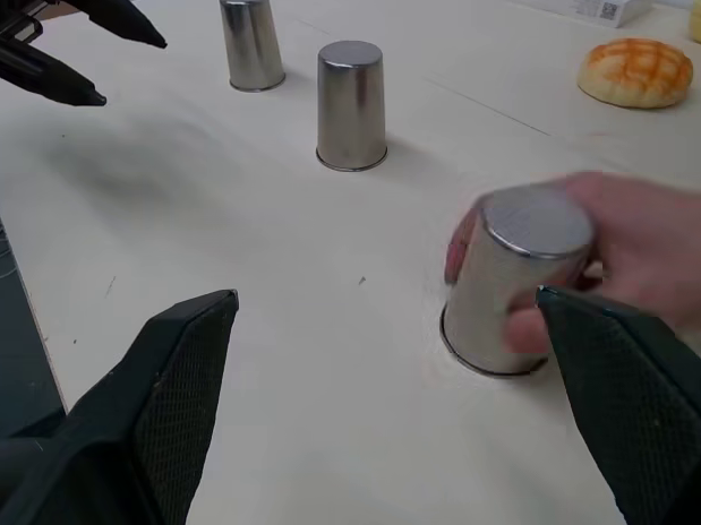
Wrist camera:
Q: what is distance of the held cup to the camera
A: approximately 184 mm
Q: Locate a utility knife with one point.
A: I can't see the utility knife here.
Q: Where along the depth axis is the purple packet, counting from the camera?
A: I'd need a view that shows the purple packet, and this one doesn't.
